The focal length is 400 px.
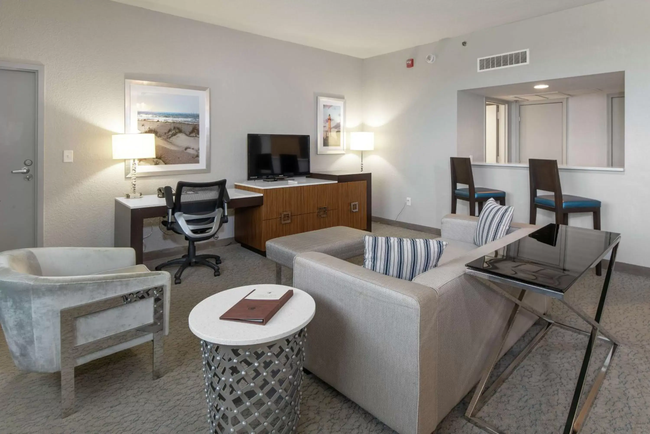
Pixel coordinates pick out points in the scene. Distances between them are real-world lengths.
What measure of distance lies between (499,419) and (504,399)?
158mm

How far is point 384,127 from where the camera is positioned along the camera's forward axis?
19.2 feet

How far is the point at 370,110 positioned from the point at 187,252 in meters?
3.46

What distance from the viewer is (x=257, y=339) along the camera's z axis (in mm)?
1353

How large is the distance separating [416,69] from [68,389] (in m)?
5.08

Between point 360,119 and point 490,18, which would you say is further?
point 360,119

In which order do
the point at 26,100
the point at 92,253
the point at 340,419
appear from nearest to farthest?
the point at 340,419 < the point at 92,253 < the point at 26,100

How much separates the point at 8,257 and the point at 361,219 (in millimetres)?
3951

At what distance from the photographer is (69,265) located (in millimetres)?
2229

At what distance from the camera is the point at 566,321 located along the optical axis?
266 centimetres

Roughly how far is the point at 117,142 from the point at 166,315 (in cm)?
224

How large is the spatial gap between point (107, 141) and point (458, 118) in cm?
395

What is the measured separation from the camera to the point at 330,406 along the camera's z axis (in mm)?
1821

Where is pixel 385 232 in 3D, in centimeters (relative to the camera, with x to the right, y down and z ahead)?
(83, 21, 543)

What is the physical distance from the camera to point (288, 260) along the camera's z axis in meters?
2.79

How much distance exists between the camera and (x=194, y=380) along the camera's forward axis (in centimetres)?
204

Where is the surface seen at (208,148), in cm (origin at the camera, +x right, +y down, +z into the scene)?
(-129, -75, 440)

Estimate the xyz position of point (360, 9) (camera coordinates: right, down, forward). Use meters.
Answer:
(0.35, -2.06, 3.95)

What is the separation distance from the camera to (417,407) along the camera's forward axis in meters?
1.43

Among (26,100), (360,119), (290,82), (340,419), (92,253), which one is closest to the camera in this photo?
(340,419)

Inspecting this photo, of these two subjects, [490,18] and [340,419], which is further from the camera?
[490,18]

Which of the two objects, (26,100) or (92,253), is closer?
(92,253)

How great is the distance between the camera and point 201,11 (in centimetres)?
397
